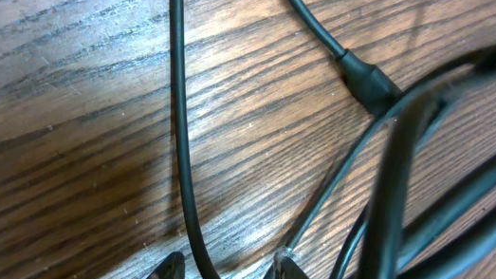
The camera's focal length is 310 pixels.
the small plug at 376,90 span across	0.6 in
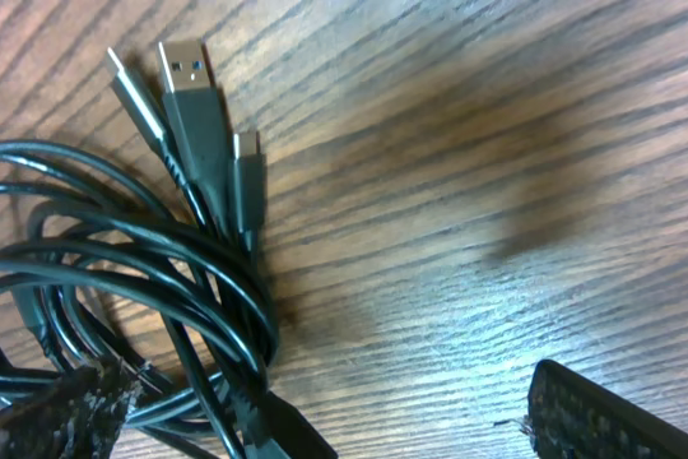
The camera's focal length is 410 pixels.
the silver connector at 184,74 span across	0.5 in
